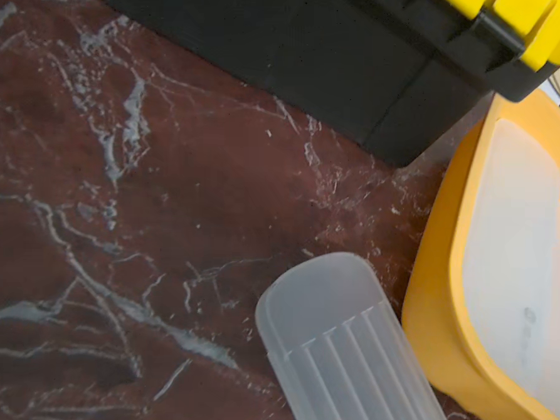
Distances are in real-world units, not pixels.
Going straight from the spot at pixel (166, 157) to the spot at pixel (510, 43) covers 18.6 cm.
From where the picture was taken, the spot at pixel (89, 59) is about 26.3 cm away.
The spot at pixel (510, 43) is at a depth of 19.1 cm.
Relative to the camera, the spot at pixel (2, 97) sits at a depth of 23.6 cm.
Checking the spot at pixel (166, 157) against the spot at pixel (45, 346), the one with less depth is the spot at pixel (45, 346).
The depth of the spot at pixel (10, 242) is 20.6 cm.
